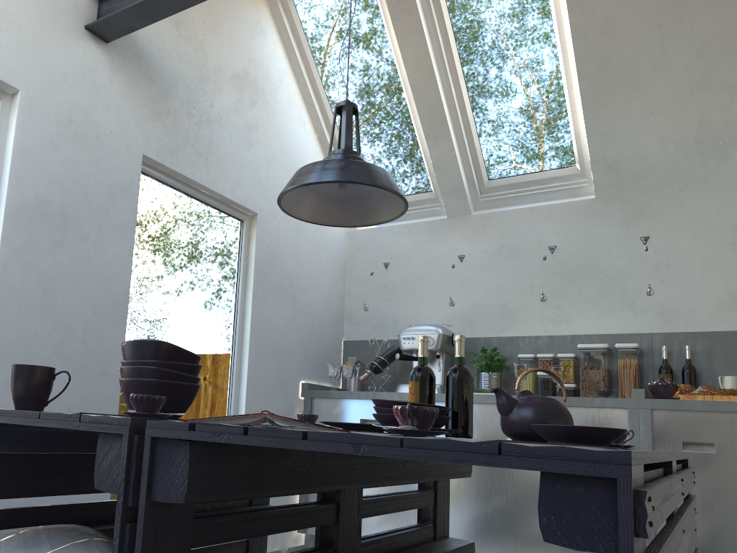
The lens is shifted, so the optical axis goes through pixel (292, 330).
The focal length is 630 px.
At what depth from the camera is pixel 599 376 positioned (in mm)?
3716

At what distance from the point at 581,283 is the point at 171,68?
2.78 meters

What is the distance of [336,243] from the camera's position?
4858mm

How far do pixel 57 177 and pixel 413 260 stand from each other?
8.85 feet

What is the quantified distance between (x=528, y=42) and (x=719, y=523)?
2817mm

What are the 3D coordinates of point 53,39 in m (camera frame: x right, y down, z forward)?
(-1.05, -1.30, 2.81)

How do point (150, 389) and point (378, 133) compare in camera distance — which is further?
point (378, 133)

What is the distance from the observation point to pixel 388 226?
4822 mm

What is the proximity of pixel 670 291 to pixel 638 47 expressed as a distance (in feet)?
4.51

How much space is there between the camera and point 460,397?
2066 millimetres

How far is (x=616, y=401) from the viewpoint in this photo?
3.26m

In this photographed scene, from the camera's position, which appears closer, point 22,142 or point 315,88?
point 22,142

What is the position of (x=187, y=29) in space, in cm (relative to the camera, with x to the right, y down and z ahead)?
(-56, -169, 355)

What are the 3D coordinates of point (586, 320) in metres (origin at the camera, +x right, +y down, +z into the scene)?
(1.85, -0.06, 3.93)

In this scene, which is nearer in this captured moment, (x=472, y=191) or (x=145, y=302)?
(x=145, y=302)

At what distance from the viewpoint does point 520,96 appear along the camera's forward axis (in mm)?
3990

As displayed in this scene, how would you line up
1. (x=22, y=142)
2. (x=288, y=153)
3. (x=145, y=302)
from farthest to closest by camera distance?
(x=288, y=153) → (x=145, y=302) → (x=22, y=142)

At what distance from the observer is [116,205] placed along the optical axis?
10.1 feet

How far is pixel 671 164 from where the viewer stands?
3.70 meters

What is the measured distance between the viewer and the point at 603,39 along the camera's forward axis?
3.46 metres

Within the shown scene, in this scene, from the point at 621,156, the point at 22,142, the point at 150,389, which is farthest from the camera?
the point at 621,156

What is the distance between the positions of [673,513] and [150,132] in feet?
9.43

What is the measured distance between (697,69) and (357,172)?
263 cm
